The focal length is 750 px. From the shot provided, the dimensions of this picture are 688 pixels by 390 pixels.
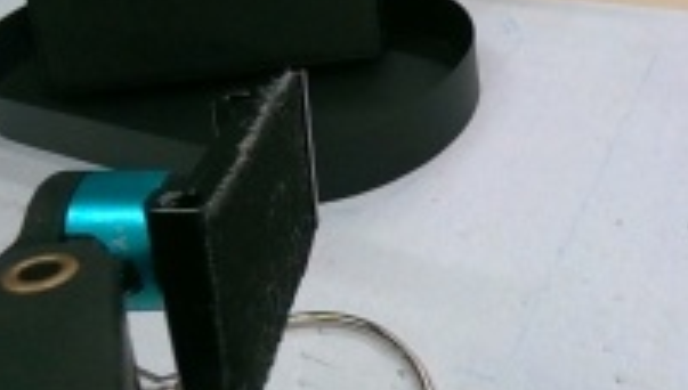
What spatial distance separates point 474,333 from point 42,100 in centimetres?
30.0

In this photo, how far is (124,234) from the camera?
0.09 m

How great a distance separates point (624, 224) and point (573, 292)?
0.04m

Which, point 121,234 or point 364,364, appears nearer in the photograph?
point 121,234

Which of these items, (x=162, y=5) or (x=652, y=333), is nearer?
(x=652, y=333)

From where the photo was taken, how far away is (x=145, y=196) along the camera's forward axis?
81 millimetres

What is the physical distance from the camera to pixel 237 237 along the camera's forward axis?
84 millimetres

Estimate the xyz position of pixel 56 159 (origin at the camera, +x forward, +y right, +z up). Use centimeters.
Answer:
(38.6, -13.7, 1.8)

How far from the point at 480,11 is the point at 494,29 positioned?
0.076 ft

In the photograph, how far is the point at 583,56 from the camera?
35.9 centimetres

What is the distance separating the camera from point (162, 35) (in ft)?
1.32

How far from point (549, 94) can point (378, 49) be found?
94mm

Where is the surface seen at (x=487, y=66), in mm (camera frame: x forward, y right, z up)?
(370, 73, 65)

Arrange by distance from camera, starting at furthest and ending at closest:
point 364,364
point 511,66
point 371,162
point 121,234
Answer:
point 511,66, point 371,162, point 364,364, point 121,234

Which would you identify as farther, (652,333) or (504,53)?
(504,53)

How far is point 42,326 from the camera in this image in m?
0.07

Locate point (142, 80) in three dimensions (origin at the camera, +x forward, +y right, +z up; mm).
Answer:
(412, -105, 61)

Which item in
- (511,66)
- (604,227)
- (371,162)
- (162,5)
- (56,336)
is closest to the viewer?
(56,336)

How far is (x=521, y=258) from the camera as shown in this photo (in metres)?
0.26

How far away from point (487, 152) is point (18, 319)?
0.864 feet

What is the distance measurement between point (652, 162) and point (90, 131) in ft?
0.81

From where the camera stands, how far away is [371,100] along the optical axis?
0.37 meters

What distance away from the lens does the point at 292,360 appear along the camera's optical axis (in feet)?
0.82
